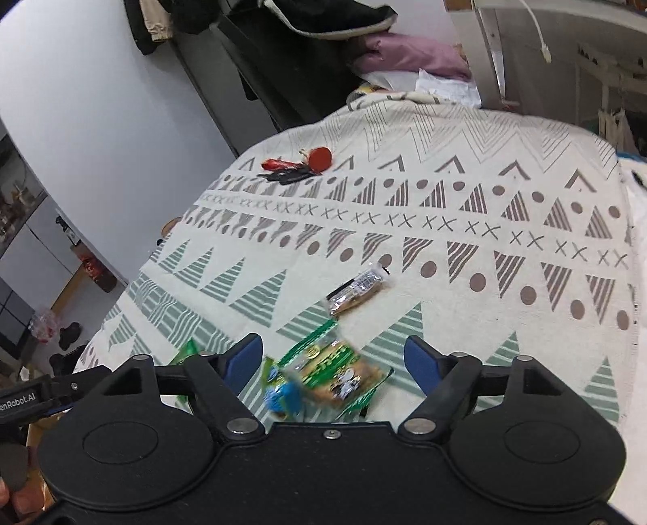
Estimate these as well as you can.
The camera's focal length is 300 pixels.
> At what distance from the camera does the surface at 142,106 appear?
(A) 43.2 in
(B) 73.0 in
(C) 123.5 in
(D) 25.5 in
A
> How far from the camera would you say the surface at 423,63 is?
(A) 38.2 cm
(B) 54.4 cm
B
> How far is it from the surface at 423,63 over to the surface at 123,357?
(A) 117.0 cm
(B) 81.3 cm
B
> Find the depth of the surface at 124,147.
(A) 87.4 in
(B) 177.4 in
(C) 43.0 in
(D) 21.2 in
C
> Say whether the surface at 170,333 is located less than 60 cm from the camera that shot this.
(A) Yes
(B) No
A
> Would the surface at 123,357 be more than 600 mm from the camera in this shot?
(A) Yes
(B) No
B
